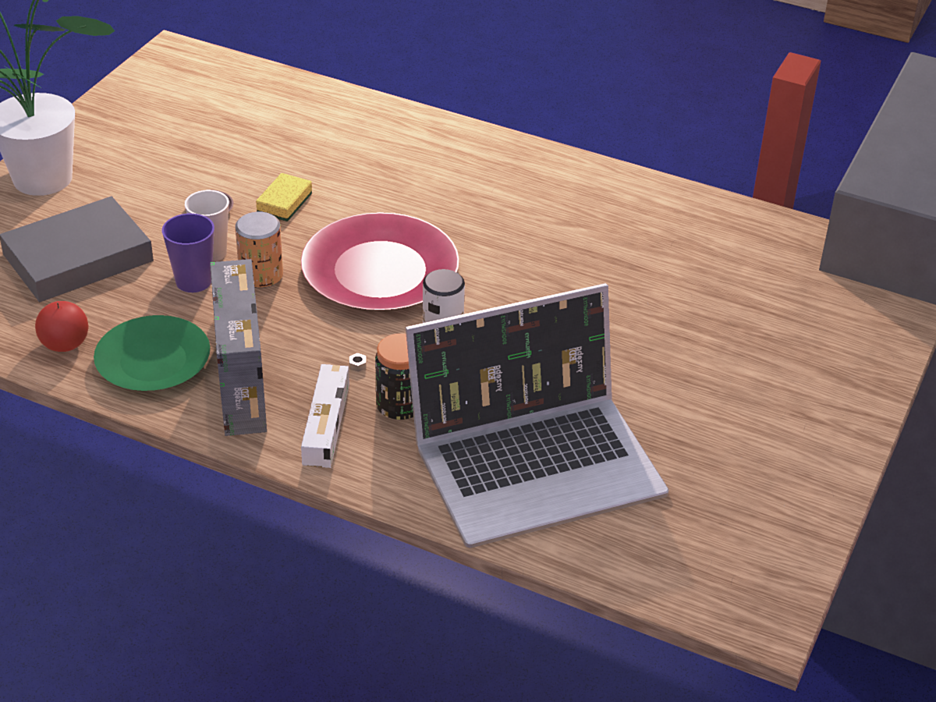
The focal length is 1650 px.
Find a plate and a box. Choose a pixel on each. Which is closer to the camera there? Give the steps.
Plate: at (376, 260), depth ≈ 281.6 cm
Box: at (238, 347), depth ≈ 239.1 cm
Comparison: 239.1 < 281.6
Closer: box
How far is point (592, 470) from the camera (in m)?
2.43
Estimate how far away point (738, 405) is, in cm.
256.8
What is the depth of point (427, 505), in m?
2.39
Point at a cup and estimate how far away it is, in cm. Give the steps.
Pixel: (189, 250)
Edges: (188, 214), (188, 292)
Span in the image = 292 - 214 = 78 px
Physical span ≈ 12.9 cm
Distance = focal length × physical span / span in the image = 1650 × 12.9 / 78 = 272.9 cm
